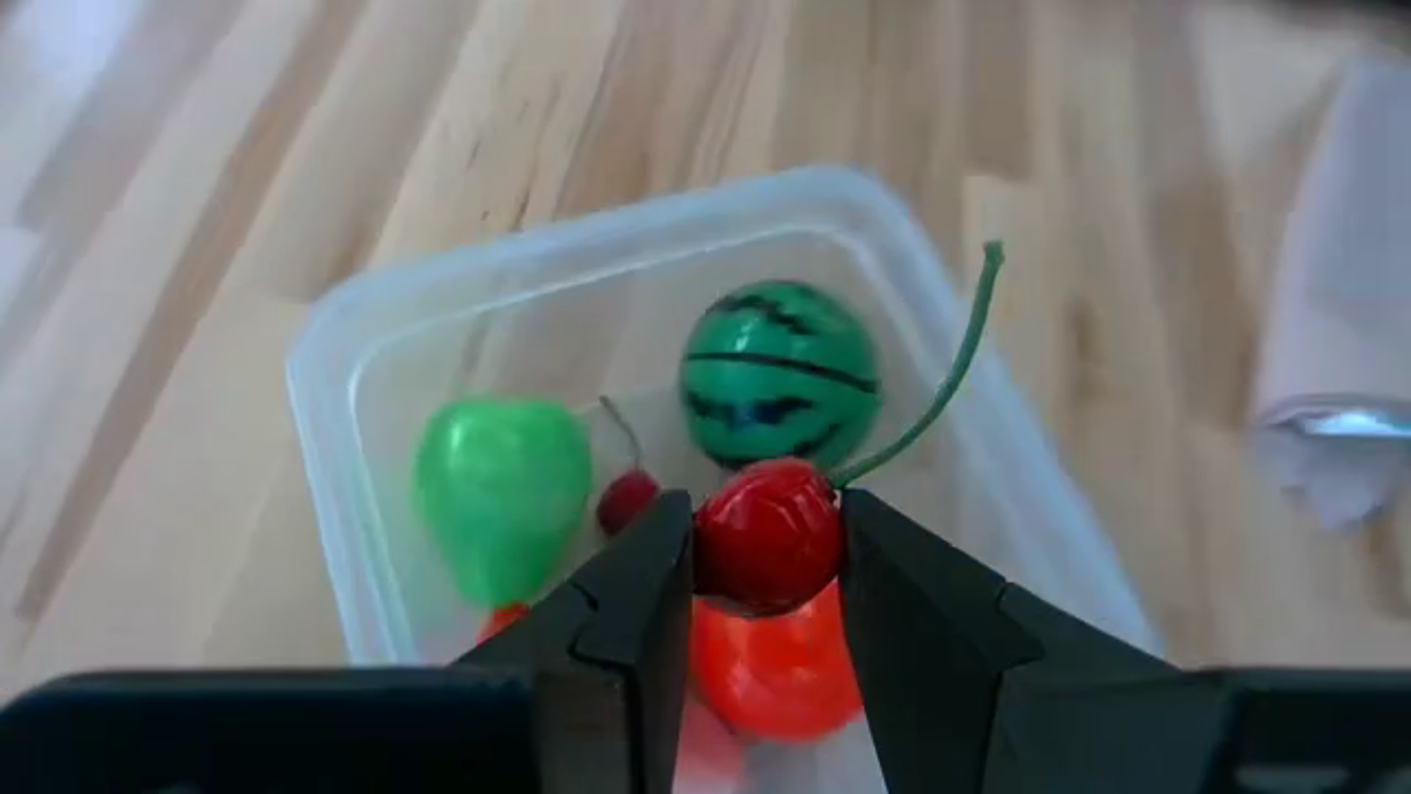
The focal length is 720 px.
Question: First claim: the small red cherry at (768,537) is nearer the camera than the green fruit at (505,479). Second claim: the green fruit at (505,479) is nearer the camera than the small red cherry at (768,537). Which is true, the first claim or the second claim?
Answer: the first claim

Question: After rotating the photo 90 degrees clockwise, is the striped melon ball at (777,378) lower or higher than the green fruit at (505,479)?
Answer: lower

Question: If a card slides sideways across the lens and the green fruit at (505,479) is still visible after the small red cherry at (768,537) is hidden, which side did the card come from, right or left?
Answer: right

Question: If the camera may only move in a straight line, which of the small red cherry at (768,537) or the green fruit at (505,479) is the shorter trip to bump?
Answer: the small red cherry

